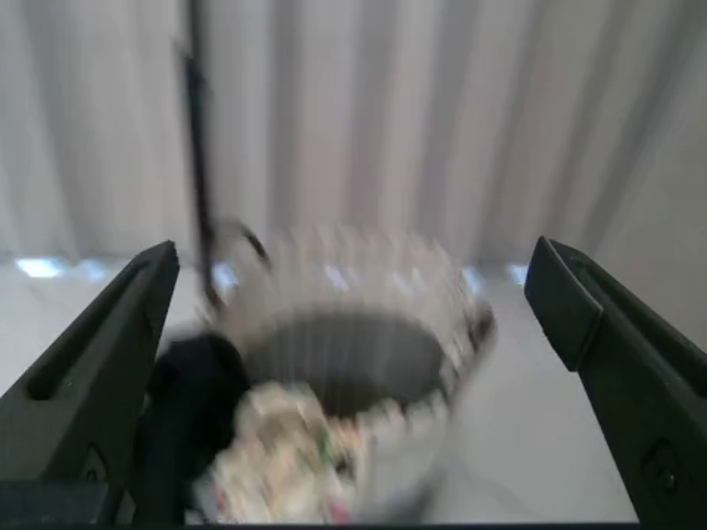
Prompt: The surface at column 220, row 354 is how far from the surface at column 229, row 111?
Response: Approx. 3.2ft

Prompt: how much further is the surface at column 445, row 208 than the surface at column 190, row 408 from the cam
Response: Approx. 3.4ft

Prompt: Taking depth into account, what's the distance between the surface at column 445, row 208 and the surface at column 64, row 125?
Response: Approx. 3.6ft

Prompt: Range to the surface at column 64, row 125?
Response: Approx. 3.9ft

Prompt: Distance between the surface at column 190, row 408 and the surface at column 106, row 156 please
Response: Approx. 3.7ft

